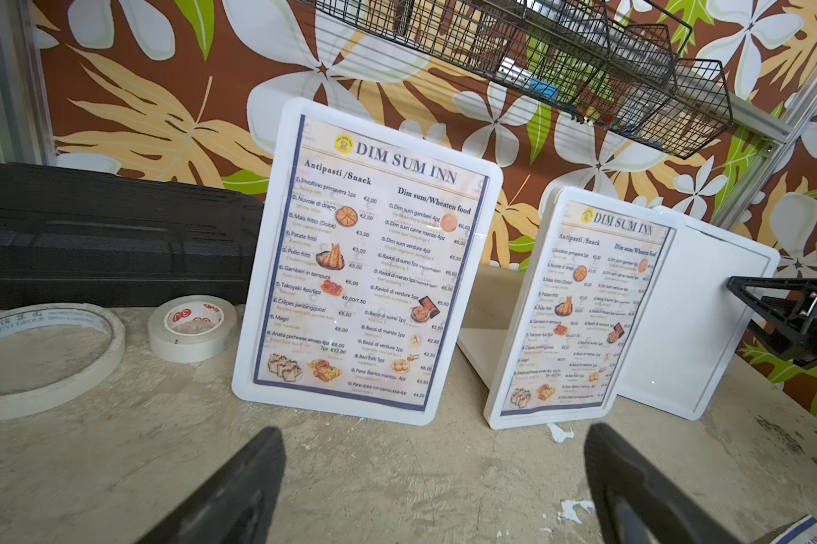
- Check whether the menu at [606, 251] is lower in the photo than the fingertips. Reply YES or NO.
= NO.
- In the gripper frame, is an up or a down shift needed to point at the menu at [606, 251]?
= down
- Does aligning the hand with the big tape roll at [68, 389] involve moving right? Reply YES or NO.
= NO.
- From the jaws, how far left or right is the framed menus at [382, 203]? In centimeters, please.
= left by 4.3
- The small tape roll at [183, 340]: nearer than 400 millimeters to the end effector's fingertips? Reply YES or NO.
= YES.
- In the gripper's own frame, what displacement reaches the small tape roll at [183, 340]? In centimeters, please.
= left by 20.8; down by 9.3; forward by 15.2
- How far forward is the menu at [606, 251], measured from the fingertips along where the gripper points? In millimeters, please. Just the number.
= 212
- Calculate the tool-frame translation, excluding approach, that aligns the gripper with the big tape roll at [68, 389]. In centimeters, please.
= left by 25.0; down by 8.9
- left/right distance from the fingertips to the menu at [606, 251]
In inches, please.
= right by 6.1
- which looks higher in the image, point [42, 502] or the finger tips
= The finger tips.
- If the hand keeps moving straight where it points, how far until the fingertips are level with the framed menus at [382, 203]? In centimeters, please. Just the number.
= 18.2
